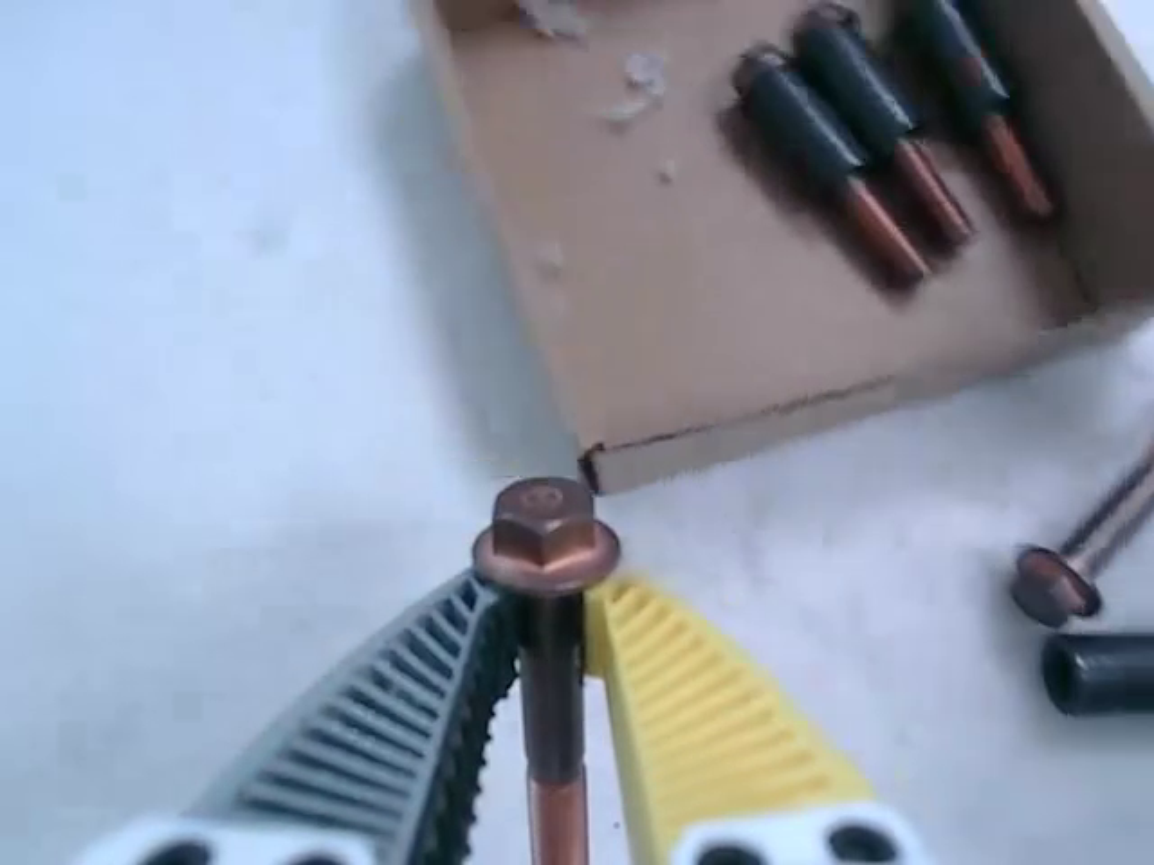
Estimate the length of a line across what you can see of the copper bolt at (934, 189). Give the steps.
Physical size ≈ 3.5 cm
Edge pixels: (900, 141), (968, 238)
Apparent size = √((968 - 900)² + (238 - 141)²) = 118 px
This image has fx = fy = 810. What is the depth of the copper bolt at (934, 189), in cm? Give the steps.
Distance = focal length · physical size / apparent size = 810 · 3.5 / 118 = 24.0 cm
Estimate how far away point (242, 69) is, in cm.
29.8
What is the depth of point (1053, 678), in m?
0.20
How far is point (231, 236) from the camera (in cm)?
27.8
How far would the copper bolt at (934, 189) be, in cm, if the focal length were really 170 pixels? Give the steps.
Distance = focal length · physical size / apparent size = 170 · 3.5 / 118 = 5.0 cm
